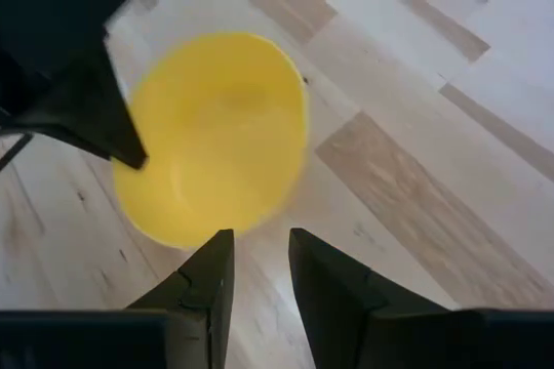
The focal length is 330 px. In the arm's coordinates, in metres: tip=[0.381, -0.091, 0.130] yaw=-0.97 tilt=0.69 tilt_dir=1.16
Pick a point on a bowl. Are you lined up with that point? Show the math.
Bowl: pixel (215, 133)
Where the gripper would land if lowered vertically: (329, 254)
Error right in the picture: about -0.058 m
Error up in the picture: about 0.077 m
Picture right, in the arm's axes = (cos(yaw), sin(yaw)) = (cos(-0.97), sin(-0.97)) = (0.565, -0.825)
Picture up, in the arm's axes = (-sin(yaw), cos(yaw)) = (0.825, 0.565)
Move = error right * picture right + error up * picture up = -0.058 * (0.565, -0.825) + 0.077 * (0.825, 0.565) = (0.031, 0.091) m
New position = tip + move = (0.381, -0.091) + (0.031, 0.091) = (0.412, 0.000) m
Distance to move = sqrt(0.031^2 + 0.091^2) = 0.096 m
Lined up (within 0.02 m)? 0.096 >= 0.02, so no
